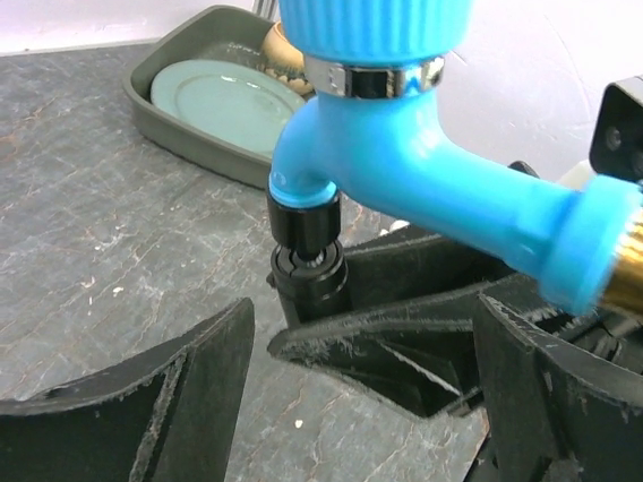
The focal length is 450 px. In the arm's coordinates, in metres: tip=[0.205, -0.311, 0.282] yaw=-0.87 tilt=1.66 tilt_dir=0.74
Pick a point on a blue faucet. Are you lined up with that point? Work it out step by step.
Blue faucet: pixel (368, 139)
Going straight down, the gripper lands at: (342, 340)
Gap right in the picture ≈ -0.027 m (measured parallel to the ground, though from here the point appears right of the landing spot)
Gap up in the picture ≈ -0.013 m (measured parallel to the ground, though from here the point appears above the landing spot)
Picture right, in the arm's axes = (cos(yaw), sin(yaw)) = (cos(-0.87), sin(-0.87)) = (0.645, -0.764)
Picture up, in the arm's axes = (-sin(yaw), cos(yaw)) = (0.764, 0.645)
Move = gap right × picture right + gap up × picture up = -0.027 × (0.645, -0.764) + (-0.013) × (0.764, 0.645) = (-0.027, 0.012) m
Goal = tip + move = (0.205, -0.311) + (-0.027, 0.012) = (0.178, -0.299) m
Length of the move = √((-0.027)² + 0.012²) = 0.030 m
Lined up (within 0.02 m)? 0.030 ≥ 0.02, so no
